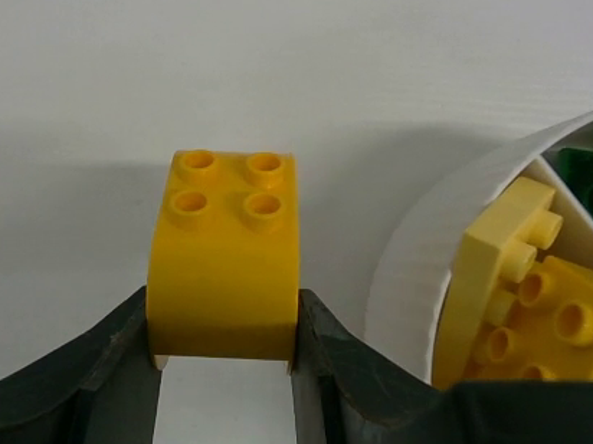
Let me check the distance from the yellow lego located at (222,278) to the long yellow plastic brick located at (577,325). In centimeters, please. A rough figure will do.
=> Approx. 7 cm
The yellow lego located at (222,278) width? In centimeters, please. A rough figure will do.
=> Approx. 3 cm
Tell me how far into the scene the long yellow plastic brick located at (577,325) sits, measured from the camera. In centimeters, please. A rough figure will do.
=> Approx. 12 cm
